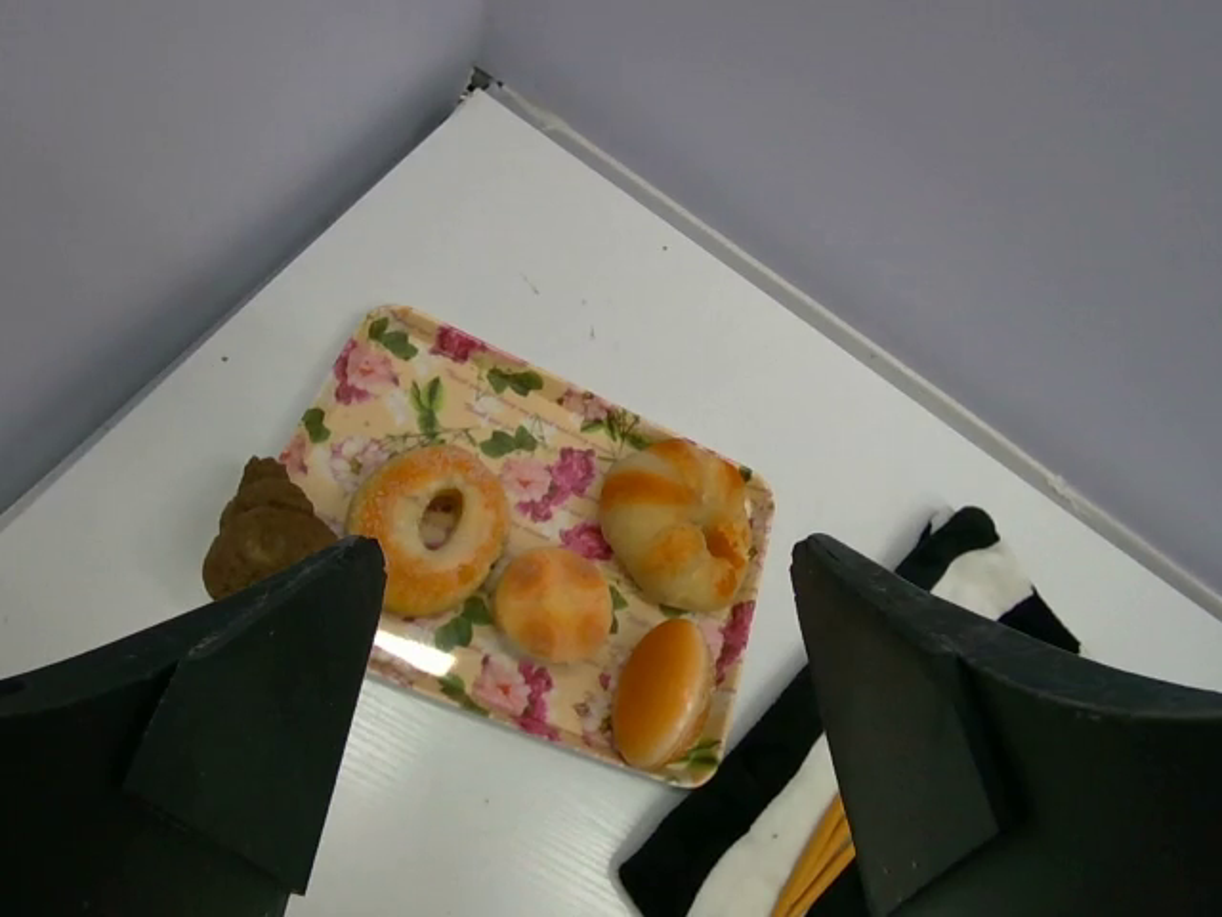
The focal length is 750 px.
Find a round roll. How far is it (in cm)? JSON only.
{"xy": [556, 600], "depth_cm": 40.1}
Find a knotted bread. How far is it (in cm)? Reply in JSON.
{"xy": [676, 522], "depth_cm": 43.9}
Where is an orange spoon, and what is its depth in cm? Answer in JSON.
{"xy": [821, 862], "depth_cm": 43.0}
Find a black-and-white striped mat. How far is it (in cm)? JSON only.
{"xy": [764, 803], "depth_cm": 42.8}
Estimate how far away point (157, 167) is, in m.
0.349
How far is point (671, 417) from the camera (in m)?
0.524
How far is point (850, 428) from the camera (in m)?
0.581
